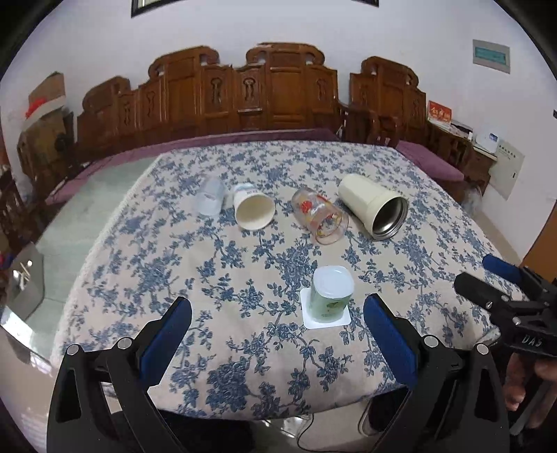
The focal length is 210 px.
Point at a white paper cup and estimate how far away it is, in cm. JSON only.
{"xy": [252, 206], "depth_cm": 36.5}
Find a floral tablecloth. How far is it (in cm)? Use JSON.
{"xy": [244, 348], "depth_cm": 22.9}
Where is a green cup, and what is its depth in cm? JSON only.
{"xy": [330, 293], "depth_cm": 22.1}
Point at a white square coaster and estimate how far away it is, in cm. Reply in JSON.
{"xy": [311, 322], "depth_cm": 25.6}
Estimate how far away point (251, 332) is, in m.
0.245
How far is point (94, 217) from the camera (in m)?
0.428
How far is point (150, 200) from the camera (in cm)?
47.0
